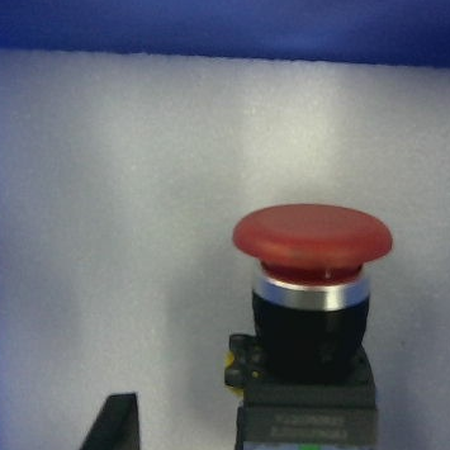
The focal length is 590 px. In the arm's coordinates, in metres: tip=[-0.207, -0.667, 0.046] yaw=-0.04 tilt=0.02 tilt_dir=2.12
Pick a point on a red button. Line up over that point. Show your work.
Red button: at (306, 242)
Going straight down, the gripper lands at: (299, 410)
Offset right in the picture ≈ 0.001 m
Offset up in the picture ≈ 0.049 m
Picture right, in the arm's axes = (cos(yaw), sin(yaw)) = (cos(-0.04), sin(-0.04)) = (0.999, -0.040)
Picture up, in the arm's axes = (-sin(yaw), cos(yaw)) = (0.040, 0.999)
Move = offset right × picture right + offset up × picture up = 0.001 × (0.999, -0.040) + 0.049 × (0.040, 0.999) = (0.003, 0.049) m
Goal = tip + move = (-0.207, -0.667) + (0.003, 0.049) = (-0.204, -0.618) m
Distance to move = √(0.003² + 0.049²) = 0.049 m
Already lined up (within 0.02 m)? 0.049 ≥ 0.02, so no
